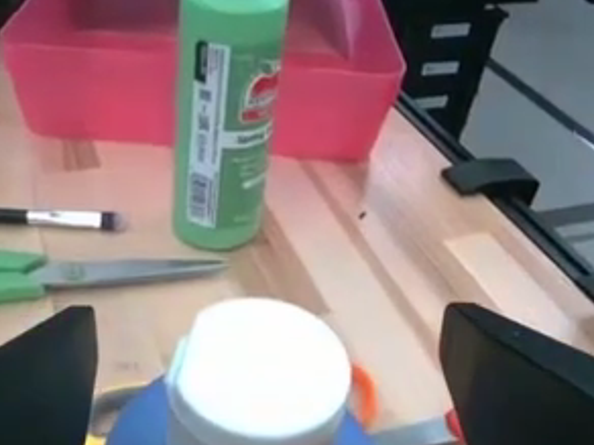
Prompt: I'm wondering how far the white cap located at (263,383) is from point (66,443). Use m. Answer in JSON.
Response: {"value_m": 0.030}

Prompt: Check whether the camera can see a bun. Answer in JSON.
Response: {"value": false}

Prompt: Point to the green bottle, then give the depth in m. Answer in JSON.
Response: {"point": [232, 92], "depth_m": 0.307}

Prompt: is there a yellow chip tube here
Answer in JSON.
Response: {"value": false}

